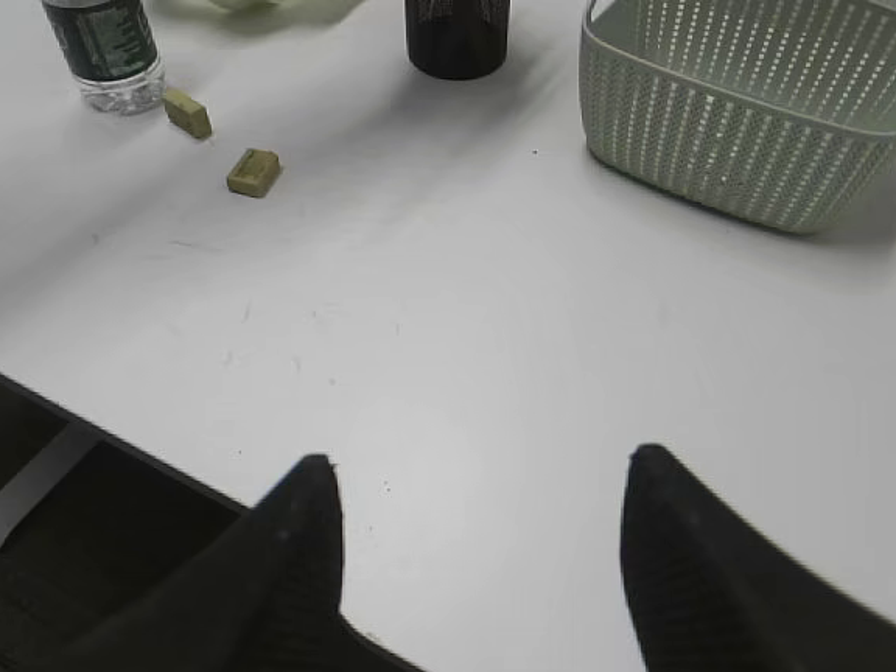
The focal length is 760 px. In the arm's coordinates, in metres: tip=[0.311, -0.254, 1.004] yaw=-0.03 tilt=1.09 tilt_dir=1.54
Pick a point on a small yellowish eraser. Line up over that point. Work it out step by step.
Small yellowish eraser: at (252, 178)
Where the gripper would land: below the image
Gap right in the image ≈ -0.140 m
Gap up in the image ≈ 0.325 m
Image right, in the arm's axes = (cos(yaw), sin(yaw)) = (cos(-0.03), sin(-0.03)) = (1.000, -0.030)
Image up, in the arm's axes = (-sin(yaw), cos(yaw)) = (0.030, 1.000)
Move = gap right · image right + gap up · image up = -0.140 · (1.000, -0.030) + 0.325 · (0.030, 1.000) = (-0.130, 0.329) m
Target = tip + move = (0.311, -0.254) + (-0.130, 0.329) = (0.181, 0.075) m
Distance to move = √((-0.130)² + 0.329²) = 0.354 m
Lined up to begin with (within 0.02 m)? 0.354 ≥ 0.02, so no
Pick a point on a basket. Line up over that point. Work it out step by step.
Basket: at (761, 109)
Where the gripper would land: below the image
Gap right in the image ≈ 0.155 m
Gap up in the image ≈ 0.300 m
Image right, in the arm's axes = (cos(yaw), sin(yaw)) = (cos(-0.03), sin(-0.03)) = (1.000, -0.030)
Image up, in the arm's axes = (-sin(yaw), cos(yaw)) = (0.030, 1.000)
Move = gap right · image right + gap up · image up = 0.155 · (1.000, -0.030) + 0.300 · (0.030, 1.000) = (0.164, 0.295) m
Target = tip + move = (0.311, -0.254) + (0.164, 0.295) = (0.475, 0.041) m
Distance to move = √(0.164² + 0.295²) = 0.338 m
Lined up to begin with (within 0.02 m)? 0.338 ≥ 0.02, so no
